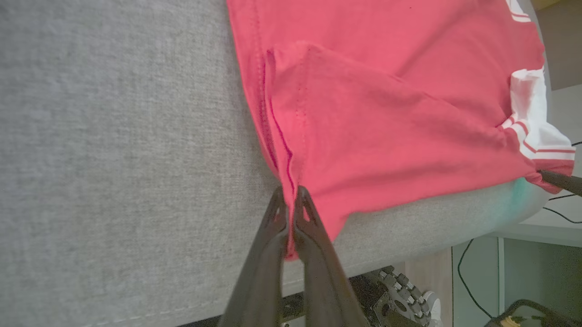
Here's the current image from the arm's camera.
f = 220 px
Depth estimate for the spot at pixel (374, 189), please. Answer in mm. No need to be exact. 153 mm
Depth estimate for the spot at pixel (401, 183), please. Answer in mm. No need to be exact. 165 mm
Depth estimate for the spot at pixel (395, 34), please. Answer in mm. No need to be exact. 148 mm
